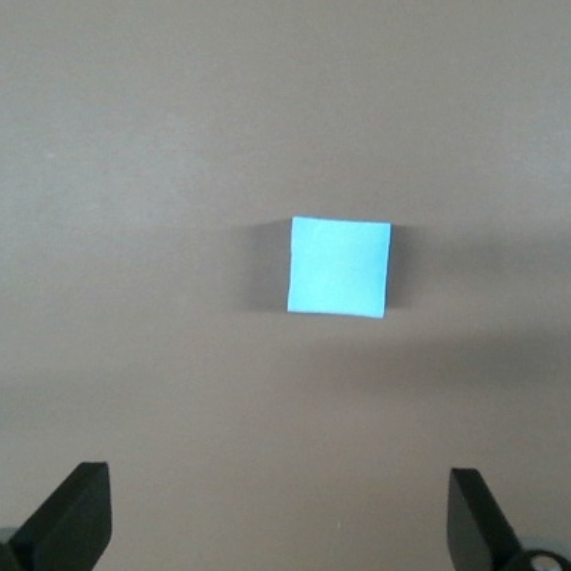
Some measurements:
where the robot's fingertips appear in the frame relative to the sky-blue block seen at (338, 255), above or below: Below.
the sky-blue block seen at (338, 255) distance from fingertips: 21 cm.
